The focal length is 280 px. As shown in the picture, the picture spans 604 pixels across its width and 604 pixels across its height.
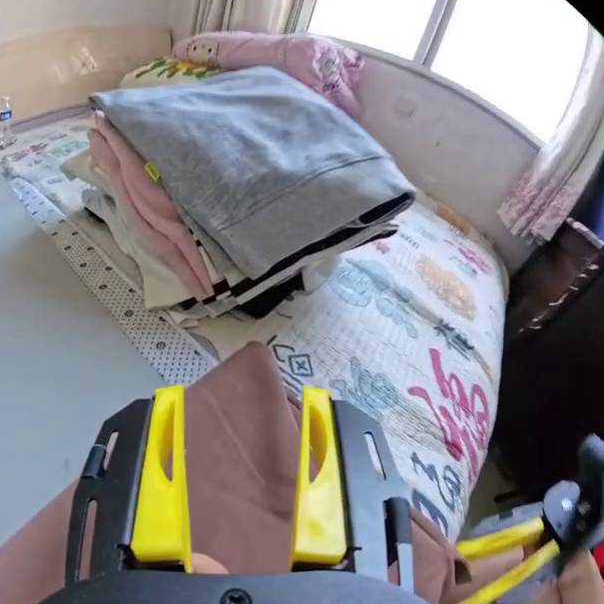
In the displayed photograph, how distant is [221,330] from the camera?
1.063 feet

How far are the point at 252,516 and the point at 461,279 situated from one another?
744mm

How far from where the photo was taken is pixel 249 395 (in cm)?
24.4

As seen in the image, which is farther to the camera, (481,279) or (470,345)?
(481,279)

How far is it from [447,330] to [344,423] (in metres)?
0.483

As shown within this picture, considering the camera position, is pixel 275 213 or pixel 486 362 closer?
pixel 275 213

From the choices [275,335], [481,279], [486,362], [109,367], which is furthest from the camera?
[481,279]

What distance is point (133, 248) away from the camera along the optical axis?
346mm

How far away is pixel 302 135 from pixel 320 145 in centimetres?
2.7

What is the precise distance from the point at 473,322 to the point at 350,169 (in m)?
0.441

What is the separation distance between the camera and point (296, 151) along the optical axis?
12.66 inches

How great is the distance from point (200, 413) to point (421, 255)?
655 millimetres

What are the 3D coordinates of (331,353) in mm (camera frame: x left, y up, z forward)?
(-38, -64, 360)

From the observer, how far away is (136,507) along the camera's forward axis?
50mm

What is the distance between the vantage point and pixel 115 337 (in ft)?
0.857

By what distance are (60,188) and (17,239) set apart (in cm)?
22.1

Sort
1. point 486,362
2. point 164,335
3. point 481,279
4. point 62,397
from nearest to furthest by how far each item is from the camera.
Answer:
point 62,397
point 164,335
point 486,362
point 481,279

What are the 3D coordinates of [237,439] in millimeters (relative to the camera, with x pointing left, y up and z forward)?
(52, -115, 213)

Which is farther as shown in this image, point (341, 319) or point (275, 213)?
point (341, 319)

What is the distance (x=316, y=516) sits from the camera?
0.192ft

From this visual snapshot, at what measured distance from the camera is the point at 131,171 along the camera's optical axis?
0.992ft

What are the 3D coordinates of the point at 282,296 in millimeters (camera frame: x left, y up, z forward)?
(26, 7, 397)

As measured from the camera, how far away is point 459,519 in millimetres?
255
